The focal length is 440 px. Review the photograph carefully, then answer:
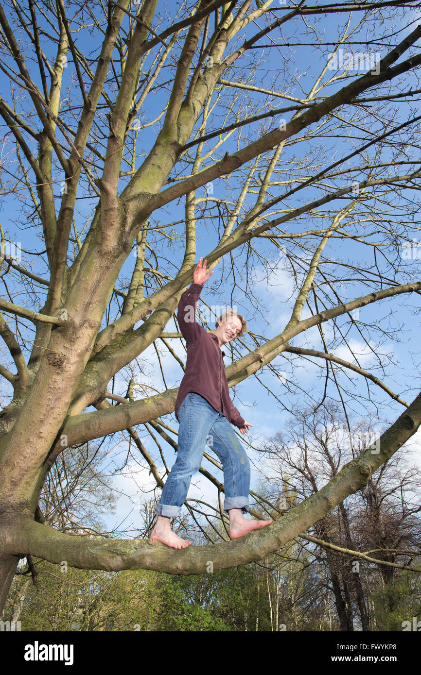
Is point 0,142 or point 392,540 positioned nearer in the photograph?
point 0,142

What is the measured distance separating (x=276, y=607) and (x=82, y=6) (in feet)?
65.9

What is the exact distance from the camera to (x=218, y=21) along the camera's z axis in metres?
4.55

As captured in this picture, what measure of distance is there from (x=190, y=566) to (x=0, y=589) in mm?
1438

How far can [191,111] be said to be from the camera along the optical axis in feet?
13.5

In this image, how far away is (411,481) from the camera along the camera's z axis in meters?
11.6

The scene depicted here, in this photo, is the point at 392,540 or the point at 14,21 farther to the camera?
the point at 392,540

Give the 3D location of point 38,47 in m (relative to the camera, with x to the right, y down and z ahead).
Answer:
(-1.33, -2.24, 3.38)

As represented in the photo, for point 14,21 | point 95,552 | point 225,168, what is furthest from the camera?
point 14,21

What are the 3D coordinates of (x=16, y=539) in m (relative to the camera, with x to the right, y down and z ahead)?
(-1.16, 1.20, 2.61)

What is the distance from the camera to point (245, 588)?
66.4 ft

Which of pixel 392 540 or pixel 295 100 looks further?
pixel 392 540

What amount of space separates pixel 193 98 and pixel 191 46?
0.49 meters

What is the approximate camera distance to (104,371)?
3.54m

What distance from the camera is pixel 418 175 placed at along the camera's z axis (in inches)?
150

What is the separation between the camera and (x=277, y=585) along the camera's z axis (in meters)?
15.7

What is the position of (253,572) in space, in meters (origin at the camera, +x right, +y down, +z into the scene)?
(1.99, 10.89, 20.22)

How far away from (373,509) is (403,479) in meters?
2.68

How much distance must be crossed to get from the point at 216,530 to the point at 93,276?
2.39m

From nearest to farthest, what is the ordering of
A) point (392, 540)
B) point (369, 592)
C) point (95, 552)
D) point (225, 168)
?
point (95, 552) < point (225, 168) < point (392, 540) < point (369, 592)

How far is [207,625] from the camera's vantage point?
734 inches

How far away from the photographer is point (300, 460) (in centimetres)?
1457

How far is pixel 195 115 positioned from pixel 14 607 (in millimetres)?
11673
